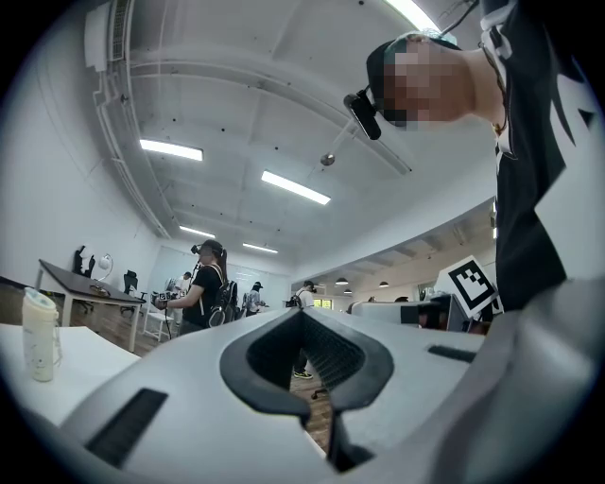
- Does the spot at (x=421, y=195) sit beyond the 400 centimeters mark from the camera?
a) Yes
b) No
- b) No
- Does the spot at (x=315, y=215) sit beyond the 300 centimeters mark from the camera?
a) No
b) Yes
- b) Yes
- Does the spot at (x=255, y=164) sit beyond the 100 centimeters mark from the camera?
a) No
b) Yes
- b) Yes
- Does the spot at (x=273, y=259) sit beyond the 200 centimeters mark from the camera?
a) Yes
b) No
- a) Yes
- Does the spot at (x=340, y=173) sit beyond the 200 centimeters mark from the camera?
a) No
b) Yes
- b) Yes
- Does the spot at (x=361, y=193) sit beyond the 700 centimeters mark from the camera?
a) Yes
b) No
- b) No
